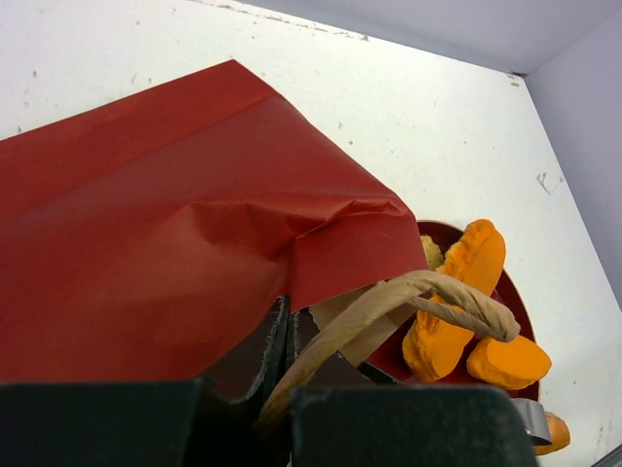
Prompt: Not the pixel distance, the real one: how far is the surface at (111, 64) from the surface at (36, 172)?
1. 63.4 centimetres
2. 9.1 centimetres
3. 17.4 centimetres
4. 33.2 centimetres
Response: 3.

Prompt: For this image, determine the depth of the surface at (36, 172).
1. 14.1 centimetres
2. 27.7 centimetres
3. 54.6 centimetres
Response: 2.

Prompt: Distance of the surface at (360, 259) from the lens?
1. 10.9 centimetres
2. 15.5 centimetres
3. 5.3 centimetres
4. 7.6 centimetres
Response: 2.

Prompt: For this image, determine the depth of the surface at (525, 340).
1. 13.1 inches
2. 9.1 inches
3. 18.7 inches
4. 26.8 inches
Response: 3.

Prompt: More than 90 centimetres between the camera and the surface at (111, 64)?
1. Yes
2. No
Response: 2.

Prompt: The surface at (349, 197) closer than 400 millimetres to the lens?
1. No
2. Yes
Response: 2.

